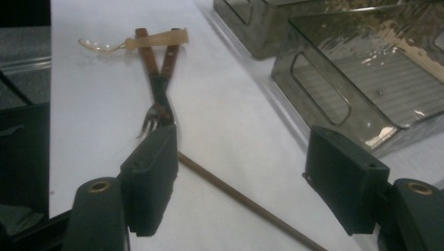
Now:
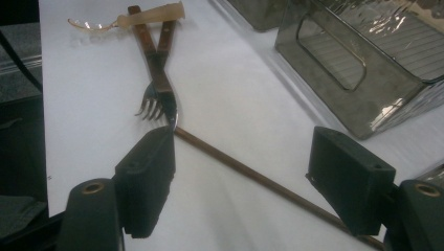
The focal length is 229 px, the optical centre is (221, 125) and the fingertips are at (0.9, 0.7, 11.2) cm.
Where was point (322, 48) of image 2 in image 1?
[314, 79]
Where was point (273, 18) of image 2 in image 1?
[271, 48]
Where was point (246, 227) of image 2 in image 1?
[233, 250]
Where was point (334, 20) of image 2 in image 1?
[324, 59]
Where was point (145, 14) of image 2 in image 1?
[151, 38]
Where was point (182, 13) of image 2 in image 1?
[186, 38]
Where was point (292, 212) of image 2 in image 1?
[277, 237]
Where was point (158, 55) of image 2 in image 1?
[161, 78]
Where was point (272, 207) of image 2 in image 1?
[259, 231]
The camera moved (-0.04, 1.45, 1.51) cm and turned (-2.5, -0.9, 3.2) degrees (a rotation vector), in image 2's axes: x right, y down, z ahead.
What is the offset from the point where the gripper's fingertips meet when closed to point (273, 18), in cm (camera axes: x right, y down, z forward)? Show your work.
In image 1: (271, 48)
Lens distortion: small
Without the rotation = (271, 48) rotated by (2.5, 0.9, -3.2) degrees = (271, 34)
Disparity in y = 34 - 18 = 16 px
Pixels from centre = 34 - 125 = -91 px
Depth = (focal length · move down - pixels from centre · move ahead) / disparity = (229 · 1.45 - (-91) · 1.51) / 16 = (332.05 - (-137.41)) / 16 = 469.46 / 16 = 29.3 cm
Right of the camera ≈ 6.7 cm
Down from the camera ≈ -13.9 cm
From the fingertips = (right, down, depth) - fingertips = (6.7, -13.9, 29.3) - (0.9, 0.7, 11.2) = (5.8, -14.6, 18.1) cm
Between the fingers? no
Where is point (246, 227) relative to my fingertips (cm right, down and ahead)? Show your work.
In image 1: (233, 250)
Lens distortion: small
Without the rotation = (233, 250) rotated by (2.5, 0.9, -3.2) degrees = (243, 237)
Disparity in y = 237 - 227 = 10 px
Pixels from centre = 237 - 125 = 112 px
Depth = (focal length · move down - pixels from centre · move ahead) / disparity = (229 · 1.45 - 112 · 1.51) / 10 = (332.05 - 169.12) / 10 = 162.93 / 10 = 16.3 cm
Right of the camera = (x - centre x) · depth / focal length = (246 - 221) · 16.3 / 229 = 1.8 cm
Down from the camera = (y - centre y) · depth / focal length = (227 - 125) · 16.3 / 229 = 7.3 cm
From the fingertips = (right, down, depth) - fingertips = (1.8, 7.3, 16.3) - (0.9, 0.7, 11.2) = (0.9, 6.6, 5.1) cm
Between the fingers? no
